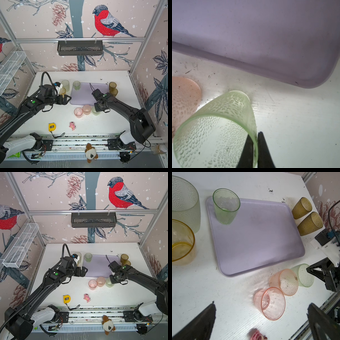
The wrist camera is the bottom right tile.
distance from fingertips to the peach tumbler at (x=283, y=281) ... 0.261 m
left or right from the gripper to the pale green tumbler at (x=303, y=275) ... right
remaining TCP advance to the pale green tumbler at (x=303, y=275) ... 0.191 m
